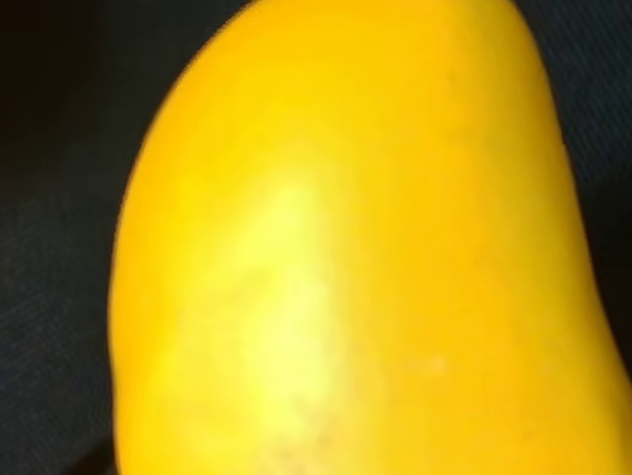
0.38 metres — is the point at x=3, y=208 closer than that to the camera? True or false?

True.

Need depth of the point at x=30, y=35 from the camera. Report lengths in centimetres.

23.9 centimetres.

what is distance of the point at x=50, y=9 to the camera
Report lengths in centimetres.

23.8 centimetres.

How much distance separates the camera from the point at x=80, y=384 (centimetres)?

24.6 centimetres.

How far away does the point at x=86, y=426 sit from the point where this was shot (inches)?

9.7 inches.

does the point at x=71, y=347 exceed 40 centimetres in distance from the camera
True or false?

False.

